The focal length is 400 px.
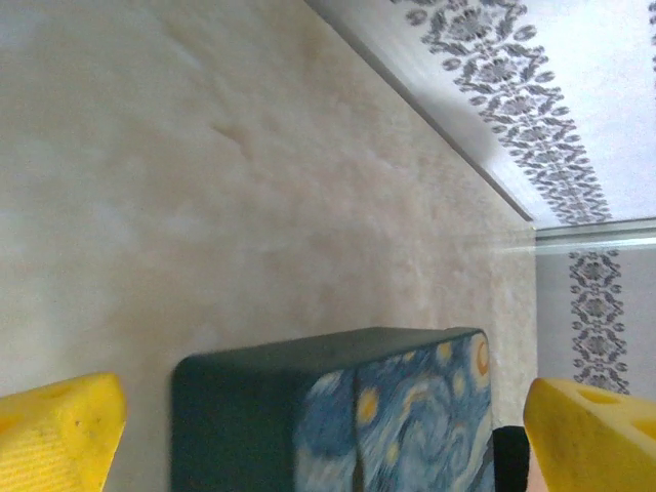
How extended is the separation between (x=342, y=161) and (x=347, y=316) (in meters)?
0.10

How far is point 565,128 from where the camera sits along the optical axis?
404mm

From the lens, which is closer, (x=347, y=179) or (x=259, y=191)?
(x=259, y=191)

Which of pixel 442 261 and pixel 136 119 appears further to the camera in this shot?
pixel 442 261

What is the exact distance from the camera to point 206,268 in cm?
18.9

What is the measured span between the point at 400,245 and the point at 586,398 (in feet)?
0.82

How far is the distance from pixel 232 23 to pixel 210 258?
0.12 metres

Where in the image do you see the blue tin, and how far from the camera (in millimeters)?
(410,401), 172 millimeters

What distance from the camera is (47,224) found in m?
0.14

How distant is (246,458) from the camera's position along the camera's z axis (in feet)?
0.44

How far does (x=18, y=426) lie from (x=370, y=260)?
9.50 inches

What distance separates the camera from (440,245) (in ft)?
1.25

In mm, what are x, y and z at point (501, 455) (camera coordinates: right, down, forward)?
(164, 187, 362)

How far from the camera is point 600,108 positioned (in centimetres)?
36.7

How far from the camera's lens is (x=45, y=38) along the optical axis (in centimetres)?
14.5

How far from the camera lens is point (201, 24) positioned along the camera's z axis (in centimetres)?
19.6

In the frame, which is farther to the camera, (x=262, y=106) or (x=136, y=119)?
(x=262, y=106)

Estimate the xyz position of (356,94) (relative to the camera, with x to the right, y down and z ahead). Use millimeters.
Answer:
(25, -112, 293)
